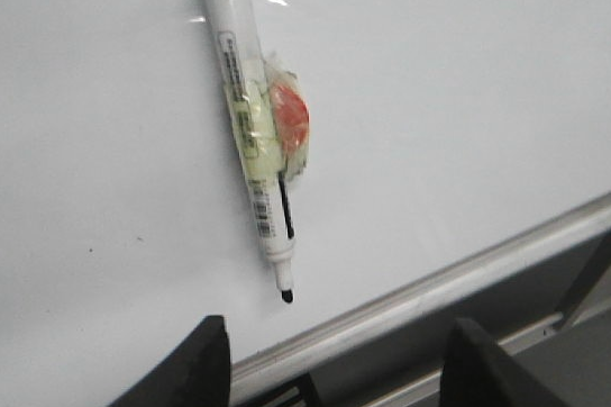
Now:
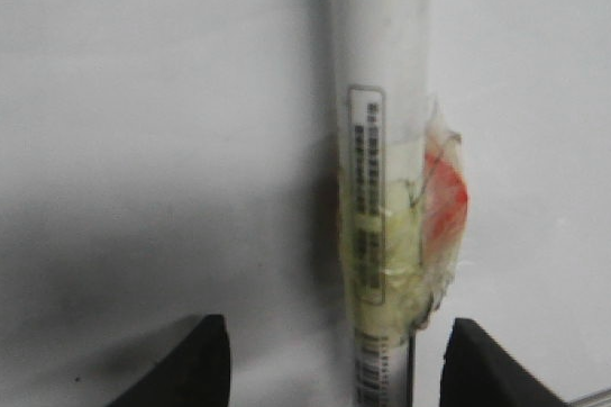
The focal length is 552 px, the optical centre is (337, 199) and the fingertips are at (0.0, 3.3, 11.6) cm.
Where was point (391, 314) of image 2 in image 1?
[264, 163]
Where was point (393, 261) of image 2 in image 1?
[258, 128]
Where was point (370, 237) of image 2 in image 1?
[243, 115]
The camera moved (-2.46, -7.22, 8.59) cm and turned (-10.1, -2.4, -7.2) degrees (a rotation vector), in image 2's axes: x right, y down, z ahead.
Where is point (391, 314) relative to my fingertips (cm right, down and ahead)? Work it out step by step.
Same point in image 1: (264, 163)
Lens distortion: small
Corrected for the turn = (264, 163) rotated by (10.1, 2.4, 7.2) degrees = (297, 56)
Parallax in y = 56 − 314 = -258 px
Pixels from centre = 56 − 199 = -143 px
Depth = (focal length × move down − pixels from centre × move ahead) / parallax = (552 × (-7.22) − (-143) × 8.59) / (-258) = (-3985.44 − (-1228.37)) / (-258) = -2757.07 / (-258) = 10.7 cm
Right of the camera = (x − centre x) × depth / focal length = (391 − 337) × 10.7 / 552 = 1.0 cm
Down from the camera = (y − centre y) × depth / focal length = (314 − 199) × 10.7 / 552 = 2.2 cm
From the fingertips = (right, down, depth) − fingertips = (1.0, 2.2, 10.7) − (0.0, 3.3, 11.6) = (1.0, -1.1, -0.9) cm
Would closing now pinch that exact spot? maybe
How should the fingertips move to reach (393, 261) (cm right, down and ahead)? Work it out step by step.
Same point in image 1: (258, 128)
Lens distortion: small
Corrected for the turn = (258, 128) rotated by (10.1, 2.4, 7.2) degrees = (295, 18)
Parallax in y = 18 − 261 = -243 px
Pixels from centre = 18 − 199 = -181 px
Depth = (focal length × move down − pixels from centre × move ahead) / parallax = (552 × (-7.22) − (-181) × 8.59) / (-243) = (-3985.44 − (-1554.79)) / (-243) = -2430.65 / (-243) = 10.0 cm
Right of the camera = (x − centre x) × depth / focal length = (393 − 337) × 10.0 / 552 = 1.0 cm
Down from the camera = (y − centre y) × depth / focal length = (261 − 199) × 10.0 / 552 = 1.1 cm
From the fingertips = (right, down, depth) − fingertips = (1.0, 1.1, 10.0) − (0.0, 3.3, 11.6) = (1.0, -2.2, -1.6) cm
Would closing now pinch that exact spot? no
